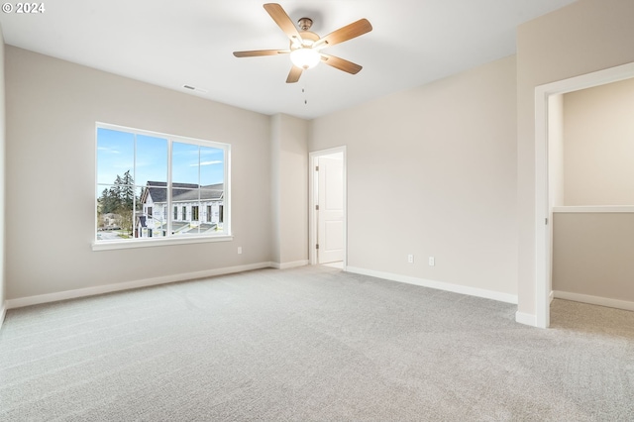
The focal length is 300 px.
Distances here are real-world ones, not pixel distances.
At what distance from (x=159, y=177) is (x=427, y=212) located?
3.91 metres

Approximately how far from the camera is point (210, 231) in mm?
5109

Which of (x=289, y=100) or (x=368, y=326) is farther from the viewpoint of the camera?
(x=289, y=100)

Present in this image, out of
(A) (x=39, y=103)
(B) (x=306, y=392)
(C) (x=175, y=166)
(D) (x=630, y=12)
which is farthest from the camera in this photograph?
(C) (x=175, y=166)

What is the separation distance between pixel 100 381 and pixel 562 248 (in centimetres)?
475

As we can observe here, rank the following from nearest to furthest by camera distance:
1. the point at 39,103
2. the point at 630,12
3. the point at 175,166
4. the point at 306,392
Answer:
the point at 306,392 < the point at 630,12 < the point at 39,103 < the point at 175,166

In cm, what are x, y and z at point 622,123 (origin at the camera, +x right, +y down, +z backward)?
(372, -107, -370)

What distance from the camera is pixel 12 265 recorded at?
3.27m

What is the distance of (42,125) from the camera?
11.3ft

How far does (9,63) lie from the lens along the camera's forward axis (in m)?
3.26

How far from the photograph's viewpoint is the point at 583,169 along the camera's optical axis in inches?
157

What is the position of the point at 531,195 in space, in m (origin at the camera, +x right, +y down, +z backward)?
(1.97, -0.14, -2.79)

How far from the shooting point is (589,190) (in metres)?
3.97

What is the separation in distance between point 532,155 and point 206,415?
3234 millimetres

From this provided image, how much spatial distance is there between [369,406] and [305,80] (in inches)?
148

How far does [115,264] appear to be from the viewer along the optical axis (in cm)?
396

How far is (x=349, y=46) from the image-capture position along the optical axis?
10.6ft

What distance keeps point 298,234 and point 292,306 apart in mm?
2525

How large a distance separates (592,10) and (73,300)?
588cm

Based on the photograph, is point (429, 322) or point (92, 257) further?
point (92, 257)

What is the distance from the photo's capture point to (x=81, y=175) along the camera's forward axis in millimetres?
3705

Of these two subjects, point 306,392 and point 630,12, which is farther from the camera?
point 630,12

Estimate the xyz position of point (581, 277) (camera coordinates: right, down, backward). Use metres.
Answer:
(3.09, 0.78, -3.54)
